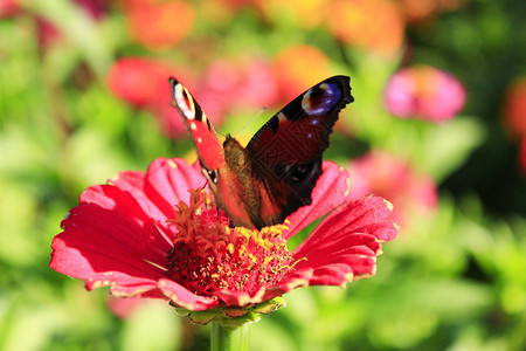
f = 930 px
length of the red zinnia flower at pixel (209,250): 0.068m
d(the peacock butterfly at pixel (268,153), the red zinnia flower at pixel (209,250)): 0.023m
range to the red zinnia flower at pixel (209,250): 0.188m
